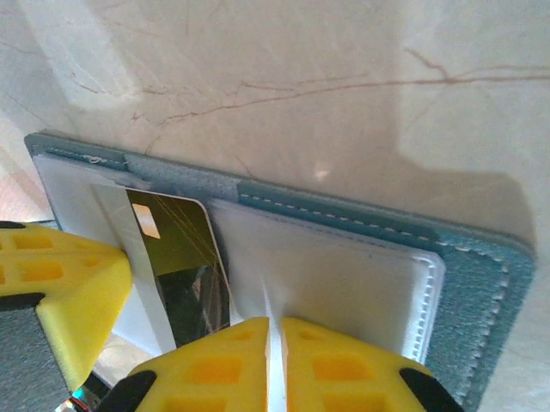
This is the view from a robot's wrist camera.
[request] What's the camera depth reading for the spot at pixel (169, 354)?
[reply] approx. 2.7 in
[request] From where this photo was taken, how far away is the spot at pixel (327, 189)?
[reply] approx. 2.7 in
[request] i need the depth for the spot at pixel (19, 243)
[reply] approx. 4.2 in
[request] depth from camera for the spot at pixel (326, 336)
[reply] approx. 3.0 in
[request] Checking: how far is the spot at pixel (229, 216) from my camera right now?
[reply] approx. 3.3 in
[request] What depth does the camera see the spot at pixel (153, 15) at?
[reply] approx. 2.8 in
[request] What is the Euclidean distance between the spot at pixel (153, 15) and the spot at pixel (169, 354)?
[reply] approx. 2.8 in
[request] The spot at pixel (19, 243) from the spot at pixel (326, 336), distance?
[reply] approx. 3.9 in
